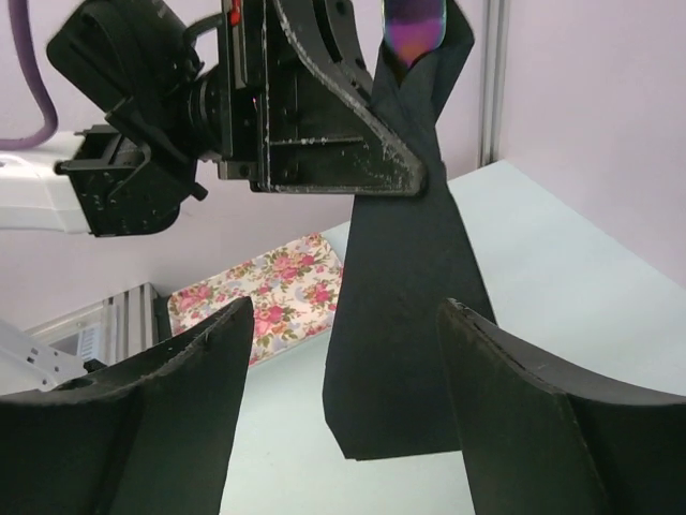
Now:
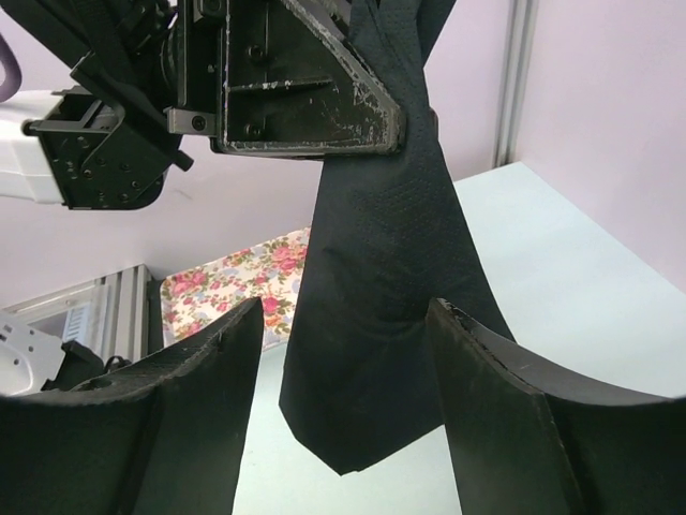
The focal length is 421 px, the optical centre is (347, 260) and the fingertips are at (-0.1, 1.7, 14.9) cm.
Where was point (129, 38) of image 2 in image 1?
[162, 89]
